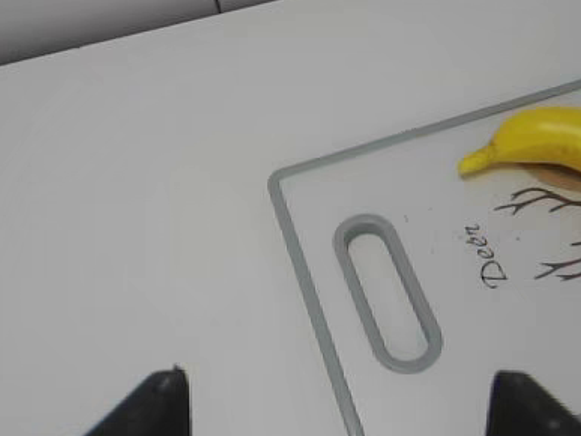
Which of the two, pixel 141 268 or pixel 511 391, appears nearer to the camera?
pixel 511 391

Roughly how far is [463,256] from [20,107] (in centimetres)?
36.2

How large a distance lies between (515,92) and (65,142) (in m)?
0.329

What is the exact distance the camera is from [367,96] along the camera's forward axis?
0.539 m

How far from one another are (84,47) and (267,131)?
0.632ft

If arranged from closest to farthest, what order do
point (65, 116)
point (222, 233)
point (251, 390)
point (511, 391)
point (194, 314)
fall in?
1. point (511, 391)
2. point (251, 390)
3. point (194, 314)
4. point (222, 233)
5. point (65, 116)

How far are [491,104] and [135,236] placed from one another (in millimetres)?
262

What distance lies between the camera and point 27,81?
0.604 meters

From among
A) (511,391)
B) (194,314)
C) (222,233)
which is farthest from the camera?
(222,233)

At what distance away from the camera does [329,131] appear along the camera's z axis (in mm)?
523

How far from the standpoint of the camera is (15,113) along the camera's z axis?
582 millimetres

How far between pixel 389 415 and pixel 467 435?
0.041 m

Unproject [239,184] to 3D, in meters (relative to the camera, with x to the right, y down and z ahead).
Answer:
(-0.035, -0.023, 0.506)

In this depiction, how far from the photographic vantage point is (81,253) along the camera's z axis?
0.490m

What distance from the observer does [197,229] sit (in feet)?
1.600

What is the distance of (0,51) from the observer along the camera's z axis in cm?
63.8

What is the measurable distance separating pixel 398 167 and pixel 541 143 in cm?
9.2

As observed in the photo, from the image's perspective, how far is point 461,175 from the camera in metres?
0.476

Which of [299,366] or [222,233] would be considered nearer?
[299,366]

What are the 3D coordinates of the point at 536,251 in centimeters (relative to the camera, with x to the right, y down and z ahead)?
(14.7, 2.0, 43.3)

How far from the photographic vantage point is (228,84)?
567mm

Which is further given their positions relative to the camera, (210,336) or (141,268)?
(141,268)

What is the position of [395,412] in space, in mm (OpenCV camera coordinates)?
(56, 103, 388)
